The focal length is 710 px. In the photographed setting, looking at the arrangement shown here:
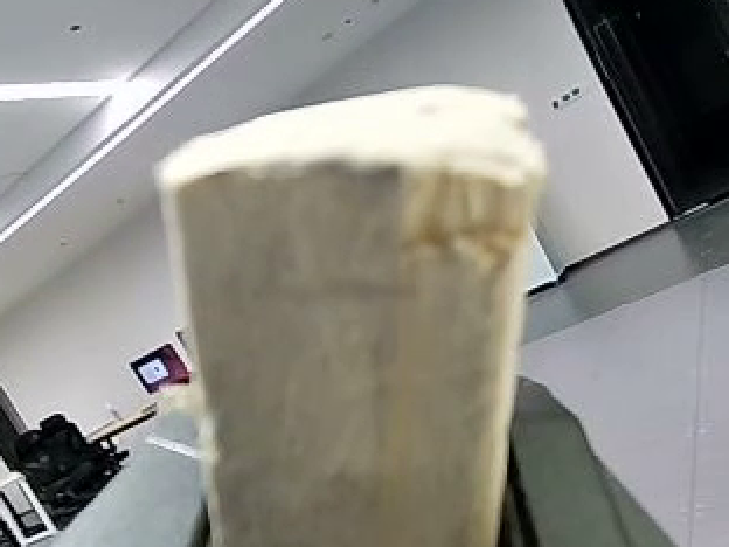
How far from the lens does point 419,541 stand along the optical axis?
60mm

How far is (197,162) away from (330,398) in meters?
0.021

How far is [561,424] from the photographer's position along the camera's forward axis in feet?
0.238

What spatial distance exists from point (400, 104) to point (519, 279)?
2.0cm

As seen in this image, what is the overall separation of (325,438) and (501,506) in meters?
0.019

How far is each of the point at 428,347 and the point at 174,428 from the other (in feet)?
0.110

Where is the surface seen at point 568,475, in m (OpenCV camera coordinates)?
(0.020, 0.020, 0.067)

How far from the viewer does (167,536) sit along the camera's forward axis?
6.2 cm

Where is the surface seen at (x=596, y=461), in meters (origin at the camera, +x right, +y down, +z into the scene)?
(0.023, 0.019, 0.069)

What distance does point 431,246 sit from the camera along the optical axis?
0.054 m

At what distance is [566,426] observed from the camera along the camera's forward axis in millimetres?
73

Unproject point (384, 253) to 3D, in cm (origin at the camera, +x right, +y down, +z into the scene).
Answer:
(0.2, -0.1, 5.5)

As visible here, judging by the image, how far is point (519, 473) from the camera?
6.6cm

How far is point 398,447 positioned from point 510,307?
1.5 cm

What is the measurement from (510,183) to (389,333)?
15mm

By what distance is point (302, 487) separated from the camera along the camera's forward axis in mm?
59

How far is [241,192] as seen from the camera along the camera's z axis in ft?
0.178

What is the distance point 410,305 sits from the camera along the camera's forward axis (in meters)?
0.055
